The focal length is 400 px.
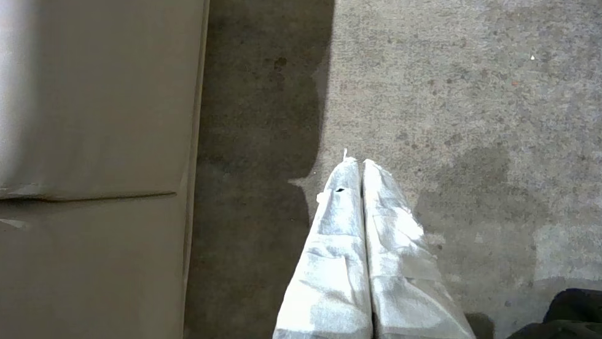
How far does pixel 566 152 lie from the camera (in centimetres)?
54.0

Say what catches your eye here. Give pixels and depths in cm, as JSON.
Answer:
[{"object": "sofa", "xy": [64, 150], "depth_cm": 20.7}]

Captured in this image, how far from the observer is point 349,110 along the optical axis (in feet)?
1.865

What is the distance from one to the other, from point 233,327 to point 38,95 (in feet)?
1.526

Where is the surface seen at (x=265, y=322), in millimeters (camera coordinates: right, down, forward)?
(-51, 219, 564)

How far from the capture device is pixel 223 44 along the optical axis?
58.4cm

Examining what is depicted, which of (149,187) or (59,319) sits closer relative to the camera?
(59,319)

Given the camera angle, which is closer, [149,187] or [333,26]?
[149,187]

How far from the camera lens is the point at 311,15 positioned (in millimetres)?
577

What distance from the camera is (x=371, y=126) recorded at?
0.565 metres

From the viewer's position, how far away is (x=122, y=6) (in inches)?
9.58

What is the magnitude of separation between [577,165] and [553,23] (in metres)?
0.201

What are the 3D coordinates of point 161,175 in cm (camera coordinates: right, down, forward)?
(-11.9, 0.6, 34.8)

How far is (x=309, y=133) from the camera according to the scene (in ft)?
1.872

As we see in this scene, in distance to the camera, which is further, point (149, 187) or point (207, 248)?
point (207, 248)

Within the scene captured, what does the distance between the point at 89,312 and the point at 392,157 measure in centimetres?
42.2

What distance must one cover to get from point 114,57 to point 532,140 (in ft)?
1.738

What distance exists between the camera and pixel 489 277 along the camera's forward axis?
1.783ft
